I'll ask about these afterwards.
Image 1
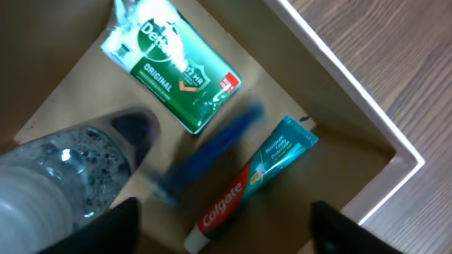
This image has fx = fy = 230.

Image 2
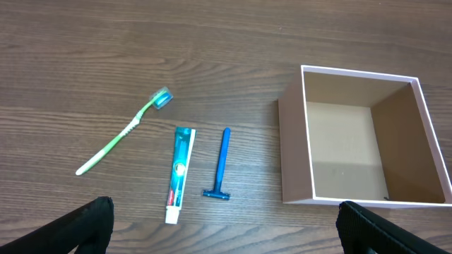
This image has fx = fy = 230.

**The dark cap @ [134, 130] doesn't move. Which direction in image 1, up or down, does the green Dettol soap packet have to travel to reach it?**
Down

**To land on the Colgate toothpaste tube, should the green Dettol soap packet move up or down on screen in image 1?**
Down

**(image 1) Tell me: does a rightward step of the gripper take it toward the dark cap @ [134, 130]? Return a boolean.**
False

